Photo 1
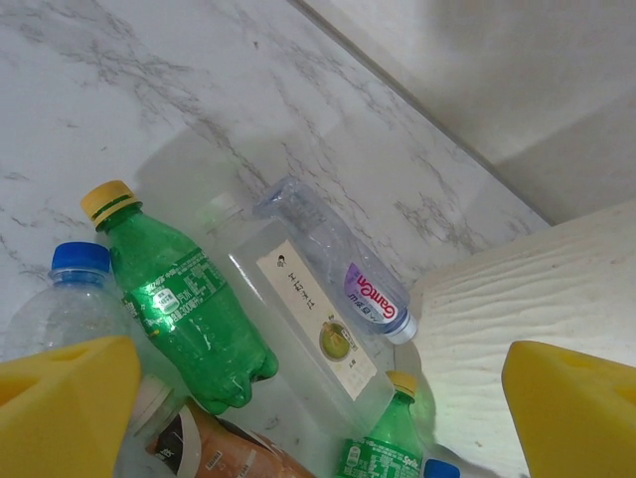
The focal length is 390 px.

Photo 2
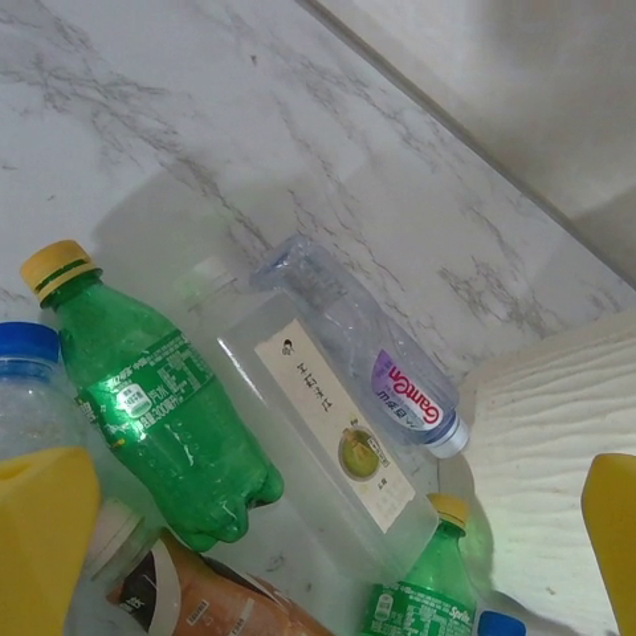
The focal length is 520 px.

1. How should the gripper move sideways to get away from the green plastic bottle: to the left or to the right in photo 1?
right
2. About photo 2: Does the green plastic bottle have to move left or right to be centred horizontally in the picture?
right
